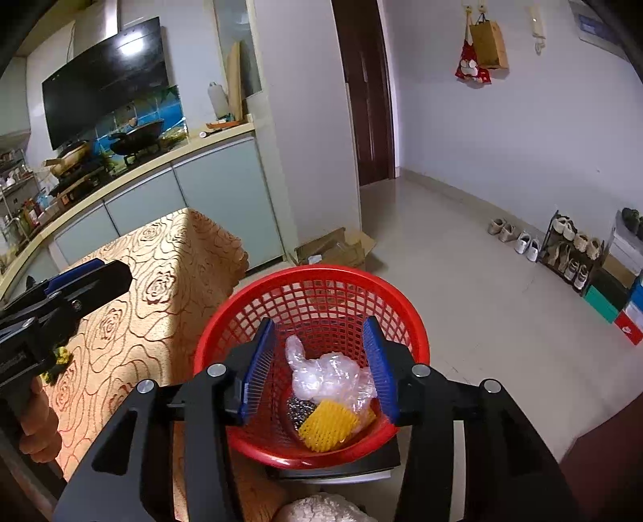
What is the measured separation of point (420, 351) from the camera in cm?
17.4

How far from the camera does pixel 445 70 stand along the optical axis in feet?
3.872

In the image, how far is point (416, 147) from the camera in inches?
73.33

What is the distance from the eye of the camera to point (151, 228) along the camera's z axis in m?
0.445

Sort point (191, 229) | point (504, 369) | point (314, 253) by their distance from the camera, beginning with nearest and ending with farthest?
point (191, 229), point (504, 369), point (314, 253)

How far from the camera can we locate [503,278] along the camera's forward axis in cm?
102.9

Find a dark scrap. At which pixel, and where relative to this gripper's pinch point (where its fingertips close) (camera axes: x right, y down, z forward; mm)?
[299,408], offset (-26, 145, 144)

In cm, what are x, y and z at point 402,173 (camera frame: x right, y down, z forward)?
(79.0, -86.5, 215.6)

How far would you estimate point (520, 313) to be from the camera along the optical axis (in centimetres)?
84.7

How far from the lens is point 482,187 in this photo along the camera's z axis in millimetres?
1469

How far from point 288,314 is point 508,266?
1.346 metres

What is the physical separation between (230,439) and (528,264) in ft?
5.150

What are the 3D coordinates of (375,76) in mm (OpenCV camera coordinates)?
(463, -1550, 1573)

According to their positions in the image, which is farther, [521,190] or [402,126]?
[402,126]

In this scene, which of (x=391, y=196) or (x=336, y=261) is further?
(x=391, y=196)

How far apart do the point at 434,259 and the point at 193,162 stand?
1.265m

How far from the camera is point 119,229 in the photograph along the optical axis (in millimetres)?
831

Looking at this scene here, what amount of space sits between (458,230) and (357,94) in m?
1.294

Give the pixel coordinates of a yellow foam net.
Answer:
(328,426)

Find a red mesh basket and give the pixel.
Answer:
(406, 321)
